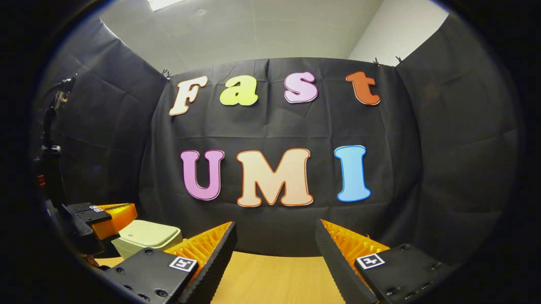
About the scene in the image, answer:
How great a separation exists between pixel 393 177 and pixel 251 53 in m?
2.724

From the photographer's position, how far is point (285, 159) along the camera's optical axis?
75.1cm

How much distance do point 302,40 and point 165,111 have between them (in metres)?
2.294

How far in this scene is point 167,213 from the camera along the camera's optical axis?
76.1 centimetres

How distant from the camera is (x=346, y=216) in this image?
2.051 feet

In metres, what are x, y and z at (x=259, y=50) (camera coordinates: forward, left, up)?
(2.163, 0.205, 1.885)

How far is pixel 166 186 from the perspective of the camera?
0.797 m

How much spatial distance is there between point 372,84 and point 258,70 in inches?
30.39

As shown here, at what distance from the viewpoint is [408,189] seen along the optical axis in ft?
1.924

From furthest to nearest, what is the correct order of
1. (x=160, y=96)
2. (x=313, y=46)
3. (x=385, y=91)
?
(x=313, y=46), (x=160, y=96), (x=385, y=91)

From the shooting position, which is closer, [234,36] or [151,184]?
[151,184]

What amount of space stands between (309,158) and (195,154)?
0.601 metres

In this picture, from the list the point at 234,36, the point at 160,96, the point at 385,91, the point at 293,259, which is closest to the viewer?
the point at 293,259

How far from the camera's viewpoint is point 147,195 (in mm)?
808

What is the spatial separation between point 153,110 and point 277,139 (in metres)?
0.960

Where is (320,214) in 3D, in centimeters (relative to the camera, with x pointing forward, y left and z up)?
(65.3, -22.3, -32.2)

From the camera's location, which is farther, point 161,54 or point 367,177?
point 161,54

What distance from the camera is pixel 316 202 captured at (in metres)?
0.672

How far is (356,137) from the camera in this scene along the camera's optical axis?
0.719 metres

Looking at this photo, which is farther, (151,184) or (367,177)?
(151,184)

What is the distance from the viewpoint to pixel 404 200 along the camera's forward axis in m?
0.580

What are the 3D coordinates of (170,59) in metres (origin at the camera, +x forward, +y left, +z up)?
(2.077, 1.881, 1.939)

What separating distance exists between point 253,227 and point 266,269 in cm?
24.9
